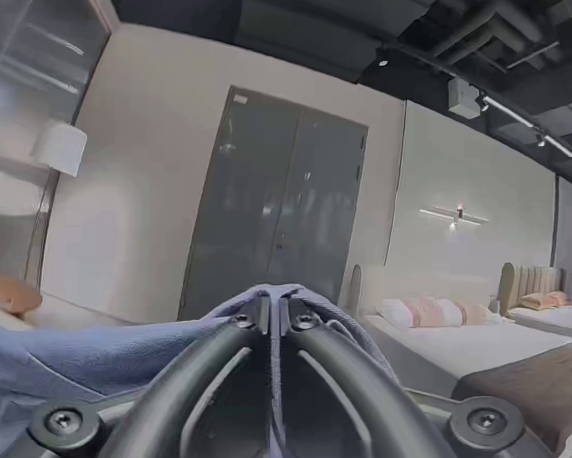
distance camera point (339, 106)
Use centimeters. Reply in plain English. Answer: Point (339, 106) sits 279.2 centimeters from the camera.
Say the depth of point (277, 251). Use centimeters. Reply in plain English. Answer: In camera coordinates, point (277, 251) has a depth of 271.3 centimeters.
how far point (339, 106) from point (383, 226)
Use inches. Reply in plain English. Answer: The vector from point (339, 106) to point (383, 226) has a length of 51.7 inches.
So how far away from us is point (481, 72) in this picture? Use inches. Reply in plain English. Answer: The camera is separated from point (481, 72) by 126.0 inches.
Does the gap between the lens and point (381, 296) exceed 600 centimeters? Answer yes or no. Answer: no
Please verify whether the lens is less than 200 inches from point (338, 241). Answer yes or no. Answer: yes
